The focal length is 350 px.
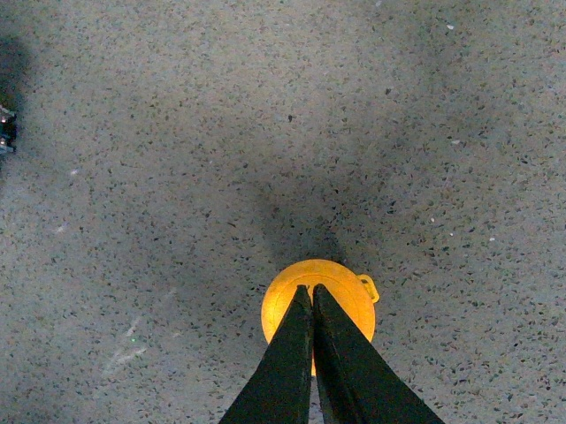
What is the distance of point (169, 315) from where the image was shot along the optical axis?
0.646 feet

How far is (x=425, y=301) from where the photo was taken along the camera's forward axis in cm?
17.4

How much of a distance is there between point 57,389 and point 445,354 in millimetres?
215

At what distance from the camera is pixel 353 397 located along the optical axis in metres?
0.06

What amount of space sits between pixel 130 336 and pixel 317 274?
13.5cm

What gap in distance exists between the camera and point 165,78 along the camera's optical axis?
214mm

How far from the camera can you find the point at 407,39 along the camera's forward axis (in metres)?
0.19

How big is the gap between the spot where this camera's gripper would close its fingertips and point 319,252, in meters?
0.09

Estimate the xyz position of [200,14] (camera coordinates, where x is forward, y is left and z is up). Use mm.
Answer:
(216, 51, 125)

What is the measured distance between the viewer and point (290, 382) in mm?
64

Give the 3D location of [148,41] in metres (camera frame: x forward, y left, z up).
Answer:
(0.219, 0.085, 0.110)

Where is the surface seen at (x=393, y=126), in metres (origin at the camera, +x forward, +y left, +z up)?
(0.188, -0.059, 0.048)

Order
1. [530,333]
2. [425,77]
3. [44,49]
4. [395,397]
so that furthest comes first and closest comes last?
[44,49]
[425,77]
[530,333]
[395,397]

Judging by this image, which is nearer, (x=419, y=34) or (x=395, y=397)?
(x=395, y=397)

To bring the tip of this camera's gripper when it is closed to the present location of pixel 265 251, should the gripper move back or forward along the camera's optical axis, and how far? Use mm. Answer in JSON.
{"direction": "forward", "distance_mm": 90}

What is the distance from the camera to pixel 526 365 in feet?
0.54

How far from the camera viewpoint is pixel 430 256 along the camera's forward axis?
0.18 metres

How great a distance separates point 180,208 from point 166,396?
4.10 inches

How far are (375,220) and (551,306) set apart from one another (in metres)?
0.09

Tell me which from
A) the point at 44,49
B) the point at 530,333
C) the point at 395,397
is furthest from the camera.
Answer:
the point at 44,49

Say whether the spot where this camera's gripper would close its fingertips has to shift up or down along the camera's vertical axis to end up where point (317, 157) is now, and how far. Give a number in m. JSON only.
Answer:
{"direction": "up", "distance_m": 0.054}

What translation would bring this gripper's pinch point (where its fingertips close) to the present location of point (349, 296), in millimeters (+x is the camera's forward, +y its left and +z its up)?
(17, -14, -4)

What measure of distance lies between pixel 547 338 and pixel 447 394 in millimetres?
53

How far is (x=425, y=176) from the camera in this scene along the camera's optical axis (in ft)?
0.60

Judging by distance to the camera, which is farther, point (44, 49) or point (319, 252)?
point (44, 49)

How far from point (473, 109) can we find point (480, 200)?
48 mm

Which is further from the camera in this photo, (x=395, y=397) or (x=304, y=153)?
(x=304, y=153)
